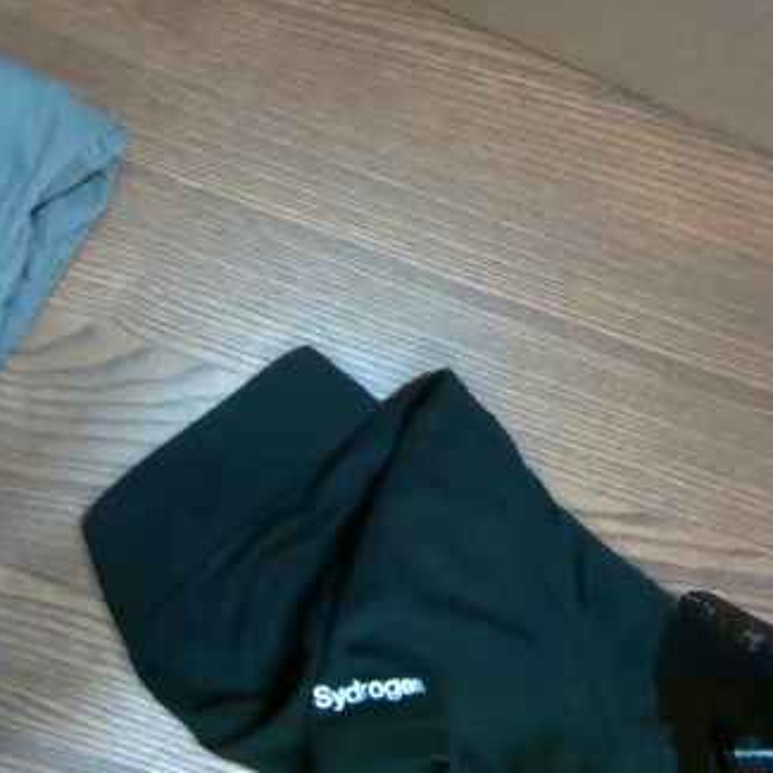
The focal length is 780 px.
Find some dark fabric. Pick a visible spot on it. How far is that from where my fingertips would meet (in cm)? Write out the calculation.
Where the fingertips would meet: at (293, 620), depth ≈ 9.5 cm
Dark fabric: at (336, 545), depth ≈ 38.7 cm
Forward = object depth - fingertip depth = 38.7 - 9.5 = 29.2 cm
Right of the fingertips ≈ 1.9 cm
Down from the fingertips ≈ 6.6 cm
Total distance = √(forward² + right² + down²) = √(29.2² + 1.9² + 6.6²) = 30.0 cm
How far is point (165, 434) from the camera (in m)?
0.39
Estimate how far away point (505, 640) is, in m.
0.40
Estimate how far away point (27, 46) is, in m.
0.41
